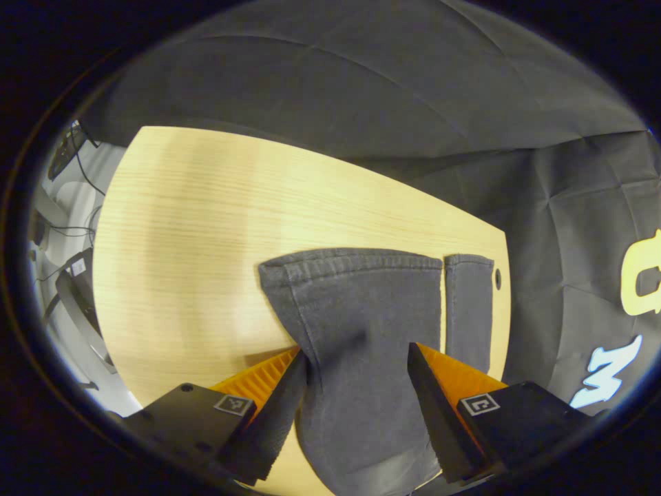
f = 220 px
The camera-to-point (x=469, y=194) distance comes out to 94.7 centimeters.
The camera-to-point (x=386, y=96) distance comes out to 54.0 centimeters.
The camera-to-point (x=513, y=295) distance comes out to 64.2 centimeters.
